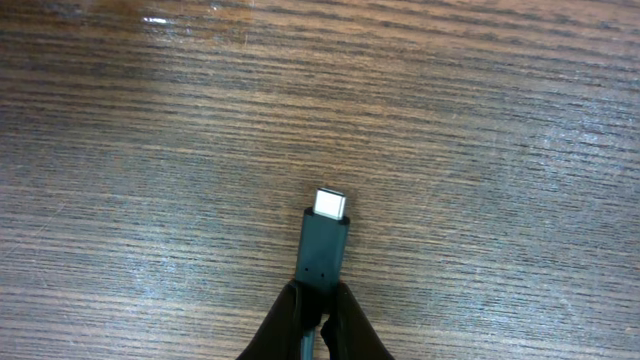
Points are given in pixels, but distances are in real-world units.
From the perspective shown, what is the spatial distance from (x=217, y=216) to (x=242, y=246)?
0.036 ft

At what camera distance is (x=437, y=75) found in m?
0.079

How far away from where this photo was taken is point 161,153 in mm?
84

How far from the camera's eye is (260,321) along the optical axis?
0.322 feet

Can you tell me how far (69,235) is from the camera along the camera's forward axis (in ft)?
0.299

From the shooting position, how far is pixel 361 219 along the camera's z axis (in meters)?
0.089

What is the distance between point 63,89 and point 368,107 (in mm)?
76

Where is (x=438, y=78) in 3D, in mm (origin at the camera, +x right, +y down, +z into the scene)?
(30, -24, 79)

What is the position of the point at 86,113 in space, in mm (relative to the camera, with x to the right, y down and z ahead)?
(-59, -17, 82)

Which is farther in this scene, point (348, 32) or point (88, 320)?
point (88, 320)

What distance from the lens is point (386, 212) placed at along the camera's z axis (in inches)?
3.47

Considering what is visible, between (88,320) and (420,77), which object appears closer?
(420,77)

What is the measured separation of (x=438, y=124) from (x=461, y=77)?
0.040 ft

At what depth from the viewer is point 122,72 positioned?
0.259 ft

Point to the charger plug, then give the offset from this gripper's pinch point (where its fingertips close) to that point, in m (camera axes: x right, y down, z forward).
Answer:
(325,245), offset (0.002, -0.017, -0.009)

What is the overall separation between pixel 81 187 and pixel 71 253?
0.021 m

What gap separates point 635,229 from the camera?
89mm
